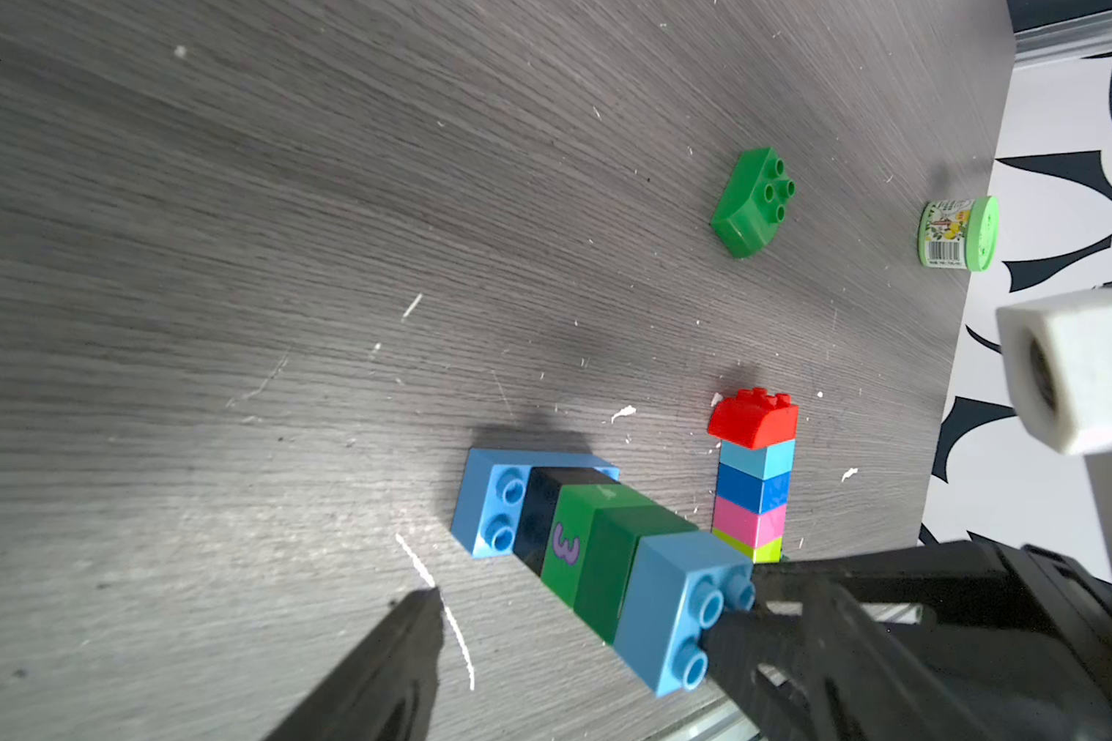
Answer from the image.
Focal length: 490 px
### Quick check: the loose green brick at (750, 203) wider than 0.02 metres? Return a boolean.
True

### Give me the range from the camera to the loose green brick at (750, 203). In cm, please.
25.7

